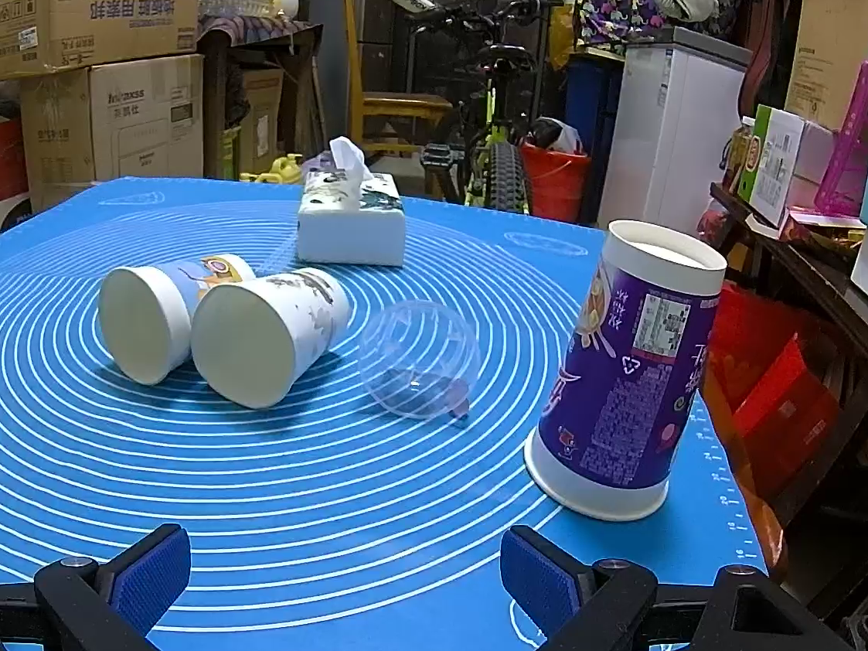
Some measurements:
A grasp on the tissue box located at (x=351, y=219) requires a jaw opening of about 8 centimeters.
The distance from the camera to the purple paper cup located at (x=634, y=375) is 22 centimeters.
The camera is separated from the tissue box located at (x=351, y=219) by 45 centimeters.
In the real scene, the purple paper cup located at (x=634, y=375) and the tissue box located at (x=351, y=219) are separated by 30 centimeters, point to point.
